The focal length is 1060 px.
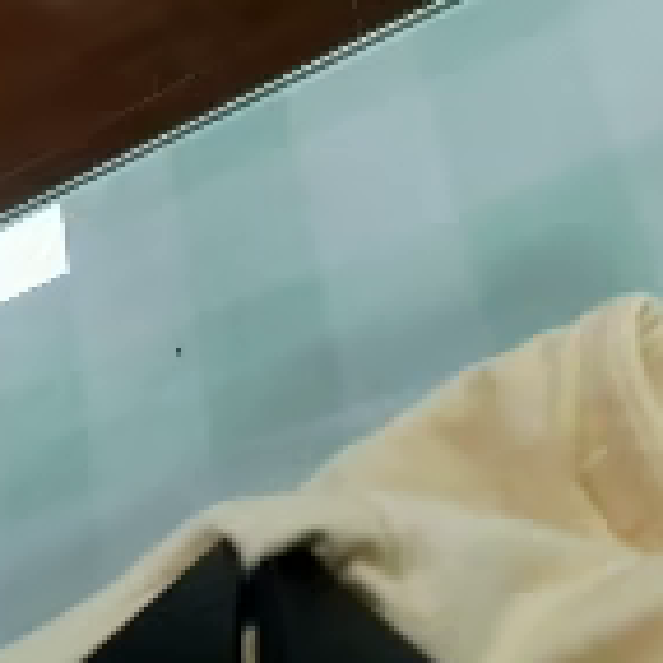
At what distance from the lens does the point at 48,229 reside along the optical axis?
1.052 feet

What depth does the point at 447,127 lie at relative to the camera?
26.9 cm

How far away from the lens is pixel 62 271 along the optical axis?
1.029ft

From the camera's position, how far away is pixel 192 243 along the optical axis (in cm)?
29.5

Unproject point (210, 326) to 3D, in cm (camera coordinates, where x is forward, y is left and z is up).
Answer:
(28.5, 3.2, 0.1)

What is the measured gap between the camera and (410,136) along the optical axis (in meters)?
0.27

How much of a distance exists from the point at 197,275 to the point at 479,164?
0.08 m

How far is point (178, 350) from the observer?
288 mm

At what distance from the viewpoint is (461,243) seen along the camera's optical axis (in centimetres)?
25.9

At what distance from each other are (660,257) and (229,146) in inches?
4.82

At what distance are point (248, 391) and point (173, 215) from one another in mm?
60

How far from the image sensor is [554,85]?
0.26m

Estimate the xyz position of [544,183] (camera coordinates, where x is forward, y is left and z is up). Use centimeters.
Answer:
(25.4, -5.0, 3.5)

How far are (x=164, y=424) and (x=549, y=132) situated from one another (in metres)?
0.12

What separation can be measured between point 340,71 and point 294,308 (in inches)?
2.60

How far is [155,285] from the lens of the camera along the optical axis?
0.973 ft

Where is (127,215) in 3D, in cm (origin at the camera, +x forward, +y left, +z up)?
(30.9, 6.0, 3.4)

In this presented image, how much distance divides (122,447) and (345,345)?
0.231 feet
